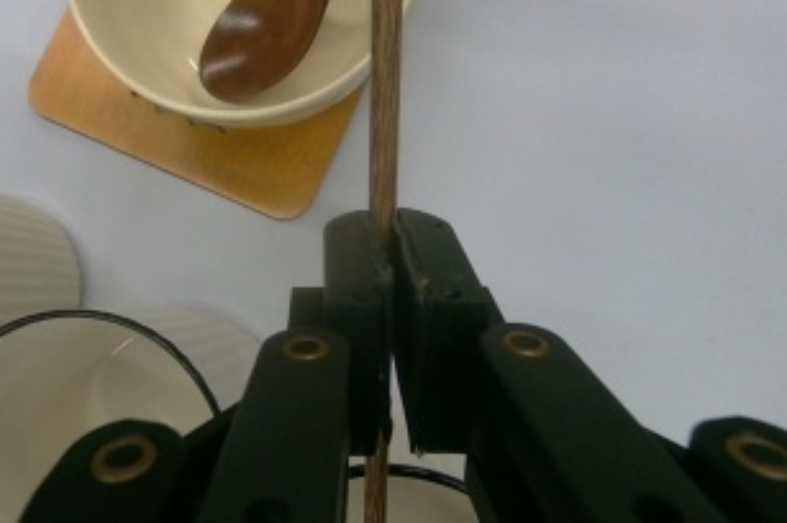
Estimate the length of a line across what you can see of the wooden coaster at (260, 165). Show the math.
True size ≈ 14.0 cm
Edge pixels: (34, 77), (331, 158)
Apparent size = sqrt((331 - 34)^2 + (158 - 77)^2) = 308 px
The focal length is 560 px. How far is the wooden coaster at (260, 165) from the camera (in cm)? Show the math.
Depth = focal length * true size / apparent size = 560 * 14.0 / 308 = 25.5 cm
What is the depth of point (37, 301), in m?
0.20
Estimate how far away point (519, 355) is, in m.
0.07
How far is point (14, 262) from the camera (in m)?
0.19
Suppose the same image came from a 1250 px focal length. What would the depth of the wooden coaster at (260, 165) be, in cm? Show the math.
Depth = focal length * true size / apparent size = 1250 * 14.0 / 308 = 56.8 cm
